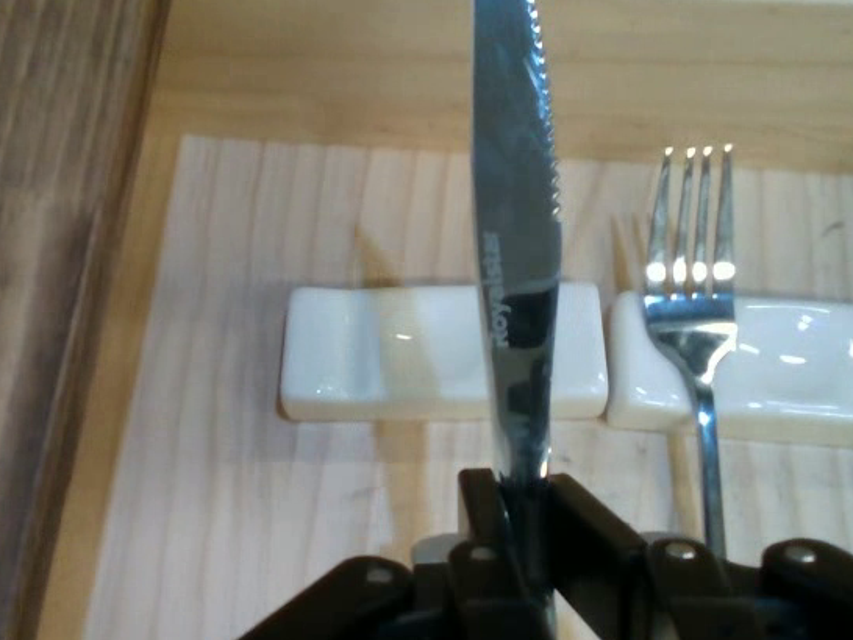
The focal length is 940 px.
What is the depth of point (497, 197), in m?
0.150
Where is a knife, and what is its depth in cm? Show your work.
Pixel: (516, 197)
Endpoints: (480, 282), (558, 279)
Size in the image = √((558 − 480)² + (282 − 279)²) = 78 px
Physical size ≈ 1.3 cm
Depth = focal length × physical size ÷ size in the image = 940 × 1.3 ÷ 78 = 15.7 cm
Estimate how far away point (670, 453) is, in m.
0.307
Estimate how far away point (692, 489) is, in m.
0.303
